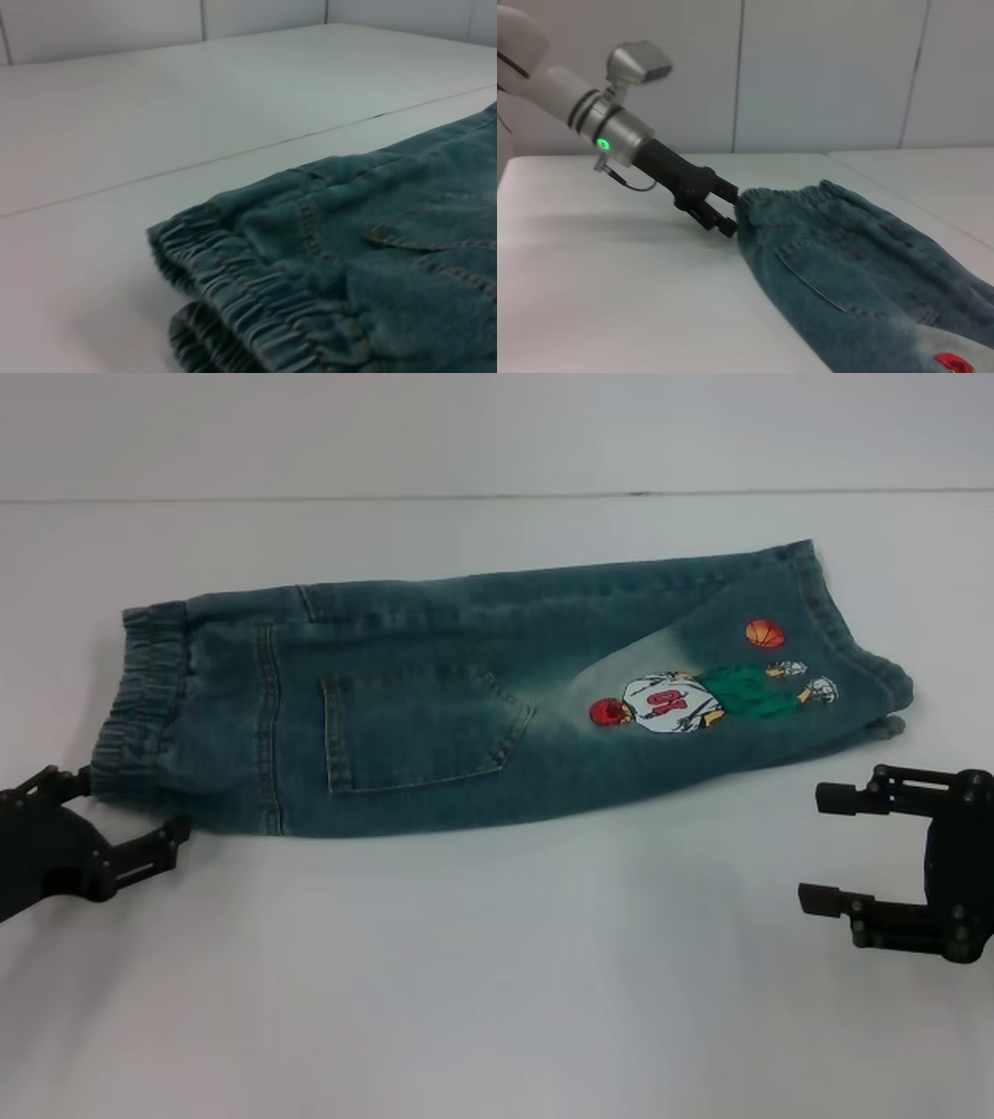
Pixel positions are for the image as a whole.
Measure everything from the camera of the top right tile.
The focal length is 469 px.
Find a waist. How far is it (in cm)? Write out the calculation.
Location: (808, 194)
Edges: (740, 198), (867, 212)
Size in the image = √((867 − 740)² + (212 − 198)²) = 128 px
Real size ≈ 15.7 cm
Distance from the camera = focal length × real size / size in the image = 469 × 15.7 / 128 = 57.5 cm
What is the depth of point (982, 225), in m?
0.67
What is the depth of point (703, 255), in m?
0.53
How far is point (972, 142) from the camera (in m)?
1.15
